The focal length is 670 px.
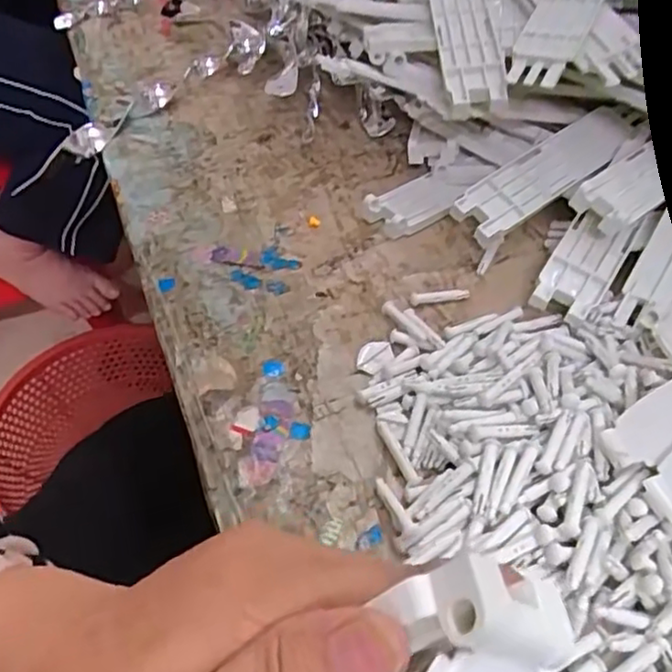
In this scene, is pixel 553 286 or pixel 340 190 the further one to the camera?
pixel 340 190

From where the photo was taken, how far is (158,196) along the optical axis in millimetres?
489

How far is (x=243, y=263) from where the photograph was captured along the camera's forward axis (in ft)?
1.468

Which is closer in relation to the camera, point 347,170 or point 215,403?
point 215,403

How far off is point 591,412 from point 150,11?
0.622 m

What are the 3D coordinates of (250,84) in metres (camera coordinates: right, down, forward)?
(-0.080, -0.234, 0.620)

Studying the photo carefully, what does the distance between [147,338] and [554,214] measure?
0.823 meters

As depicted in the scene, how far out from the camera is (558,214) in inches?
19.51

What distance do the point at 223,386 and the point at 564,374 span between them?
196 mm

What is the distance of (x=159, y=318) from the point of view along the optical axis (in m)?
0.412

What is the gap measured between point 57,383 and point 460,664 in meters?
1.103

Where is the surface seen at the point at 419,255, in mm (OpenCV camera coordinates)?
(59, -56, 466)

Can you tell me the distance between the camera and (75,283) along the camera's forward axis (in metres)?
1.068

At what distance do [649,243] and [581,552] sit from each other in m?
0.233

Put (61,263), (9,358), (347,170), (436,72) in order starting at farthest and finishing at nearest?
(9,358), (61,263), (347,170), (436,72)

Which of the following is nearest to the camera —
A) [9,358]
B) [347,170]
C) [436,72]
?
[436,72]

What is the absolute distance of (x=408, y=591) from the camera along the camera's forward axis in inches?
5.44

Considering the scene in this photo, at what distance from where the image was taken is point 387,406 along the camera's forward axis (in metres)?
0.370

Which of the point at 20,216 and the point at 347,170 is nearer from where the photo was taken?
the point at 347,170

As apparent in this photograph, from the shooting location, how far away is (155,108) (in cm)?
56.7

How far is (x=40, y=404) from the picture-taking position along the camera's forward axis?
1.115 metres

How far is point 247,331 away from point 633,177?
0.928 feet

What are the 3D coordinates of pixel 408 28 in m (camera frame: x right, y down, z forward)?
(0.055, -0.231, 0.501)
